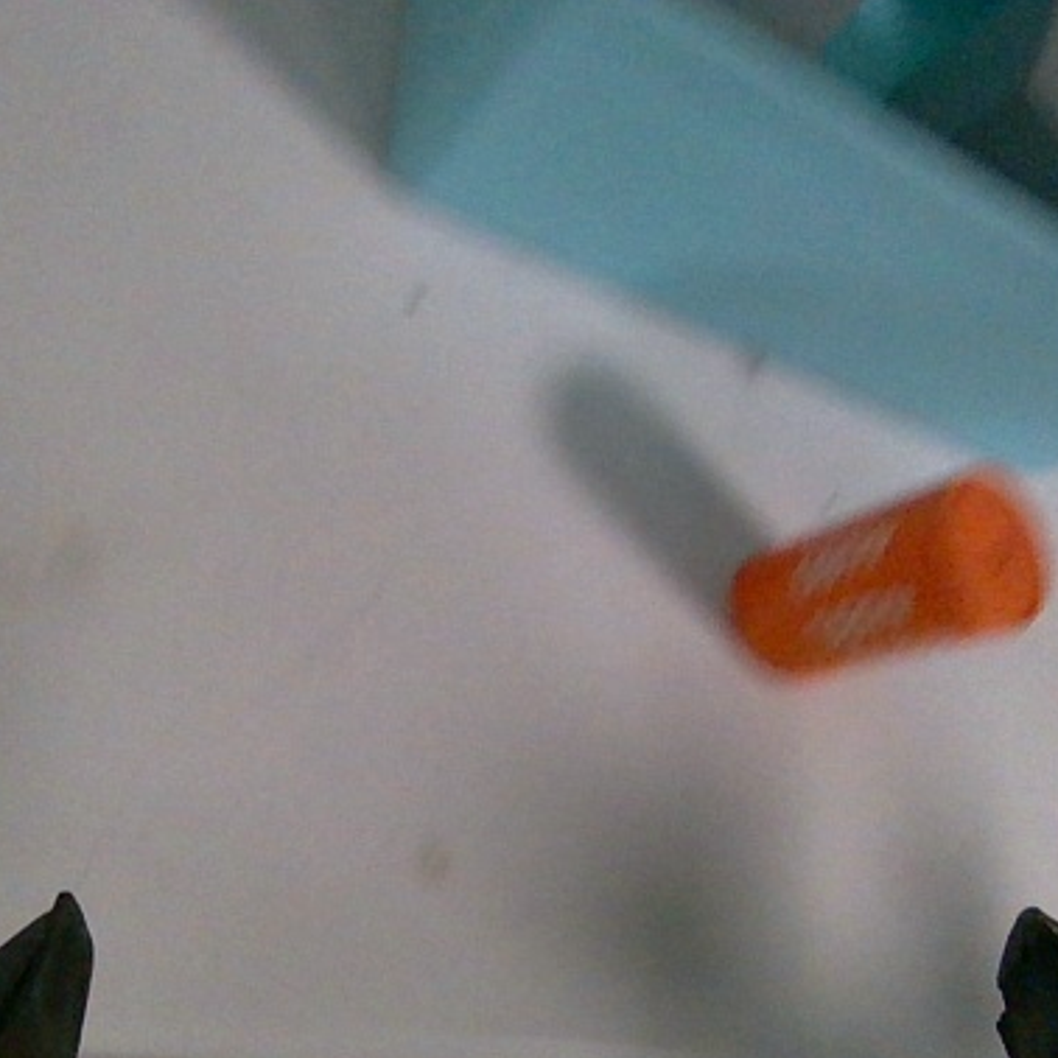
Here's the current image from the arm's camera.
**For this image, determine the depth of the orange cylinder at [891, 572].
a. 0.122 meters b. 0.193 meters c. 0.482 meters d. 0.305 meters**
d

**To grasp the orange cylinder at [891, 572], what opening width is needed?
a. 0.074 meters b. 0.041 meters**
b

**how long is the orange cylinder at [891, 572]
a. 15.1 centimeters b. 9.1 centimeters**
b

